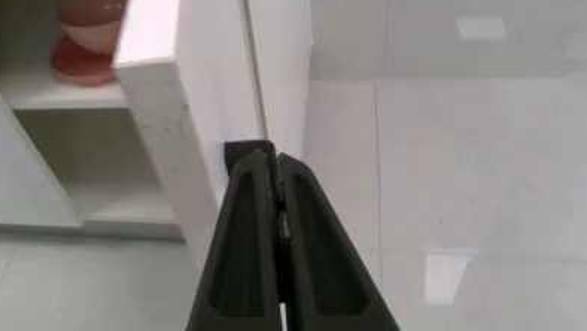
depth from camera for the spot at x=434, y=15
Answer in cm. 111.8 cm.
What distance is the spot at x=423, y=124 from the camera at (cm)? 109.9 cm.
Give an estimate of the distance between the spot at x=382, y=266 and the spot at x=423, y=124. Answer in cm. 34.9 cm.
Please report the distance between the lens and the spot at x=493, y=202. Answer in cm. 98.0 cm.
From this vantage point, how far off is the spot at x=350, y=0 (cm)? 109.5 cm.
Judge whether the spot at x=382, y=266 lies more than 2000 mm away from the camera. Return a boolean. False
